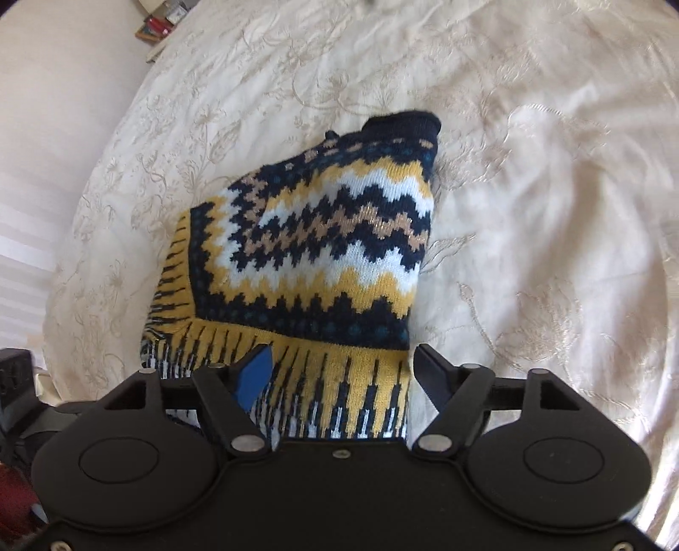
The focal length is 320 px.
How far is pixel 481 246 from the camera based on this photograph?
6.75 inches

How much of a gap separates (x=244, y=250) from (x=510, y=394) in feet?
0.647

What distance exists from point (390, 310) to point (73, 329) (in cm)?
57.9

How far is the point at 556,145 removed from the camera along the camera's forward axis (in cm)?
16.2

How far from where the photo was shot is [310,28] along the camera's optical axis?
1.065 ft

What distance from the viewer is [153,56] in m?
1.091

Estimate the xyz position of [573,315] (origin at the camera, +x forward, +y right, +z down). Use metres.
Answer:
(0.140, 0.127, 0.019)

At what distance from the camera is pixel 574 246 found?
14.6cm

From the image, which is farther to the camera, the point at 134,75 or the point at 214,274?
the point at 134,75

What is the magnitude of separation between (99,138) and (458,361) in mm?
1657

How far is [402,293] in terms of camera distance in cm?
16.0

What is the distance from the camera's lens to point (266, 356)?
120 millimetres

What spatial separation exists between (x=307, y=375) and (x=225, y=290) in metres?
0.098

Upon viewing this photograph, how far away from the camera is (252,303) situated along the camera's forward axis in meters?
0.204

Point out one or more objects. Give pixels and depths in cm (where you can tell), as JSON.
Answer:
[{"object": "knitted sweater", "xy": [314, 254]}, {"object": "bed", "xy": [531, 191], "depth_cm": 16.8}]

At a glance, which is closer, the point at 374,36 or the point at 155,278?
the point at 374,36

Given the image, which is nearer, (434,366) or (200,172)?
(434,366)

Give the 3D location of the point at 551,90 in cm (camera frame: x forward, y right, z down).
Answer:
(16.6, 15.6, -14.1)
